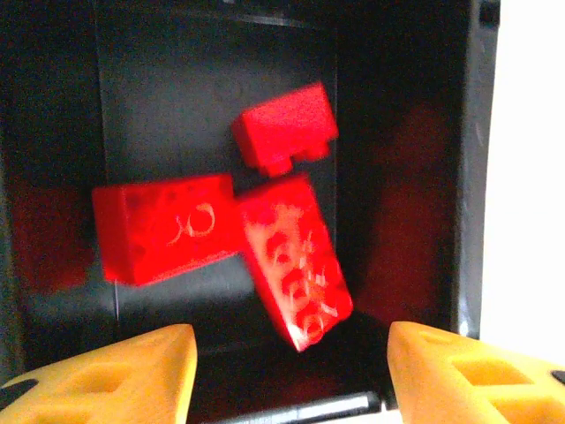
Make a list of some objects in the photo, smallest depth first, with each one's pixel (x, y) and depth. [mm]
red toy brick: [147, 232], 113 mm
red toy brick: [299, 124], 121 mm
black plastic bin: [94, 94], 123 mm
red toy brick: [293, 264], 132 mm

